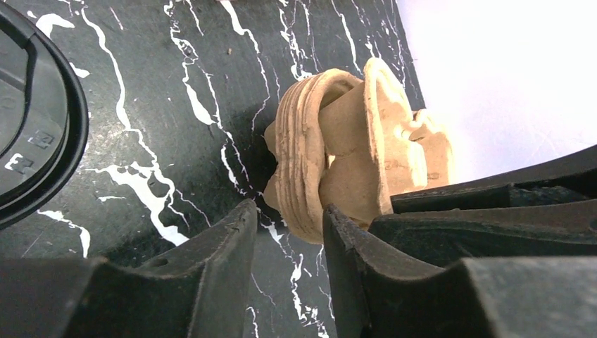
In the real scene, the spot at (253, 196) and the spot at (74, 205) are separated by 10 cm, point to point.
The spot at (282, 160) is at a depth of 17 cm.
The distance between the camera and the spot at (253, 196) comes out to 21 cm.
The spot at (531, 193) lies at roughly 11 cm from the camera.
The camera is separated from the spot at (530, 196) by 11 cm.
